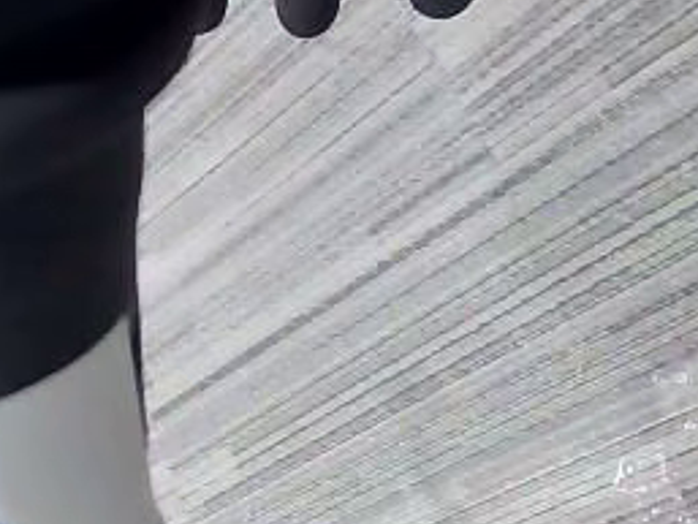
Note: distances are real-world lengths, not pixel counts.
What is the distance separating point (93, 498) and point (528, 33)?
2.297 ft

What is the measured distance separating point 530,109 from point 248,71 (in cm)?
29.0

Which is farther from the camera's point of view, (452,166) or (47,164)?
(452,166)

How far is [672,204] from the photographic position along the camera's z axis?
688mm

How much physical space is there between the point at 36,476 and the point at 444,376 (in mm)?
707

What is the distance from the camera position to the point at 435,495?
30.81 inches

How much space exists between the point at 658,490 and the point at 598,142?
26.8cm

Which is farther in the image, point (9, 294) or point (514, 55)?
point (514, 55)

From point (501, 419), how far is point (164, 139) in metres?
0.448

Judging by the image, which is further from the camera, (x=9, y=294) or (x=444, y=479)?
(x=444, y=479)

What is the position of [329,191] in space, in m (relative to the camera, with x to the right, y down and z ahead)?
(-0.019, -0.069, 0.812)

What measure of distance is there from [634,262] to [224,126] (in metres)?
0.410

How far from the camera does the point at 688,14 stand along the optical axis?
67.5cm

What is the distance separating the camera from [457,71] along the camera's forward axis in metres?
0.750

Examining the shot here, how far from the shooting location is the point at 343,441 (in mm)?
820

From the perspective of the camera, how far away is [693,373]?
0.690m

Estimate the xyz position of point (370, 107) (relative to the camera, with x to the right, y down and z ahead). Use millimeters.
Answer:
(21, -147, 788)

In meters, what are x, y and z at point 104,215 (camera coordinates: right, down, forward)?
(-0.021, -0.004, 0.069)

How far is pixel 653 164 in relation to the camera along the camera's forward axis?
0.690 m

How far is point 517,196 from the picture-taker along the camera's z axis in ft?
2.411

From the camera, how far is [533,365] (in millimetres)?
737
